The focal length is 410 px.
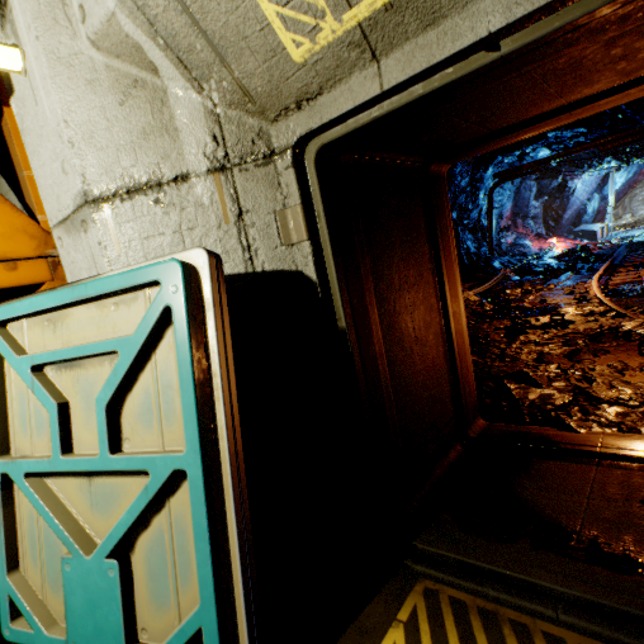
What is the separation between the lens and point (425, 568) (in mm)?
2224

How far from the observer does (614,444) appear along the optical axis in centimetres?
307

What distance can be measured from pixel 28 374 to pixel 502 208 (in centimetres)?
2030

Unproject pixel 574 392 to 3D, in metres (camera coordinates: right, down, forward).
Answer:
(2.42, 0.70, 4.03)

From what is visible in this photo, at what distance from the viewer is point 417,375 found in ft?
10.1

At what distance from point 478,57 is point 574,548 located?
236cm

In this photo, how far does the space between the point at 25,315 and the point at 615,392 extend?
463cm

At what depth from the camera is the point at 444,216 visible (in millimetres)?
3537

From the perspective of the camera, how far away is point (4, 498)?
2.11 metres

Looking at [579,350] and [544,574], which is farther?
[579,350]

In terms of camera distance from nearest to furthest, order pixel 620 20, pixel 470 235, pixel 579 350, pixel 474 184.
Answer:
pixel 620 20, pixel 579 350, pixel 474 184, pixel 470 235

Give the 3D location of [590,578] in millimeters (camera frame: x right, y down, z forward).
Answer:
(1276, 1235, 1929)

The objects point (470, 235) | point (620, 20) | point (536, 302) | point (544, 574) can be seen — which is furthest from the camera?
point (470, 235)

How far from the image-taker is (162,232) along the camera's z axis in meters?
2.27

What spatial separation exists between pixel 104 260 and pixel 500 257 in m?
15.6

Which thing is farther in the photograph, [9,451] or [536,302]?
[536,302]

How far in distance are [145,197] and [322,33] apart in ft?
3.91

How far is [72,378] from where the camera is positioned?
206 centimetres

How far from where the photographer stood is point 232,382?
6.10 ft

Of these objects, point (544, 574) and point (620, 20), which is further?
point (544, 574)

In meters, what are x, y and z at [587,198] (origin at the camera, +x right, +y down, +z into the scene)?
(14.31, -6.55, 23.68)

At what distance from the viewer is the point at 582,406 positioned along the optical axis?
3700 millimetres

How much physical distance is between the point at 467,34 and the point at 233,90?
1.09 m
